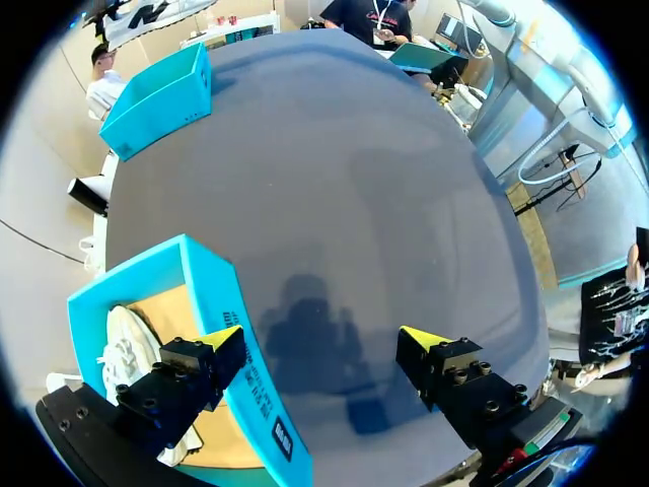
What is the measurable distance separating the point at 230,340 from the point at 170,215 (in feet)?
1.194

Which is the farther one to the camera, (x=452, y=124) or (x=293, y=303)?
(x=452, y=124)

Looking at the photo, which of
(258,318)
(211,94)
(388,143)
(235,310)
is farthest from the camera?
(211,94)

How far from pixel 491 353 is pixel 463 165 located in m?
0.424

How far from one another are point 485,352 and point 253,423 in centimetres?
41.0

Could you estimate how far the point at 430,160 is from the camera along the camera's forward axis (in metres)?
0.399

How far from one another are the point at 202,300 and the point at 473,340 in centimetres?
42.8

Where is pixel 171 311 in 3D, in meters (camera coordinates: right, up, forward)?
(-0.252, -0.106, 0.283)

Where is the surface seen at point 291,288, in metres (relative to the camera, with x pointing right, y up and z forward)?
(-0.046, -0.060, 0.312)

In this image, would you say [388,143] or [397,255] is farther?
[388,143]

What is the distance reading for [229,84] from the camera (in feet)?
1.509

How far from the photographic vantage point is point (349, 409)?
0.860 feet

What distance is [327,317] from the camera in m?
0.303

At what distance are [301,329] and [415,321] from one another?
0.178 m

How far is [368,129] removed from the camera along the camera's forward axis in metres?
0.413

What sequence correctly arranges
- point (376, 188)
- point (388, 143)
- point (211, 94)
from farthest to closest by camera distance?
point (211, 94)
point (388, 143)
point (376, 188)

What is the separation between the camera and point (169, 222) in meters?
0.331

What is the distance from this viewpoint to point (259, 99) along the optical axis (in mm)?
433

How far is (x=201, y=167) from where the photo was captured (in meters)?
0.367

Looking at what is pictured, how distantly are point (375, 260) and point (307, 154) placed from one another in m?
0.233

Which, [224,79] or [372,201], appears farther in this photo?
[224,79]

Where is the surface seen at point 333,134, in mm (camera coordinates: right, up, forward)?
(22, 237, 402)

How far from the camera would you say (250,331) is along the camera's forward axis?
279mm
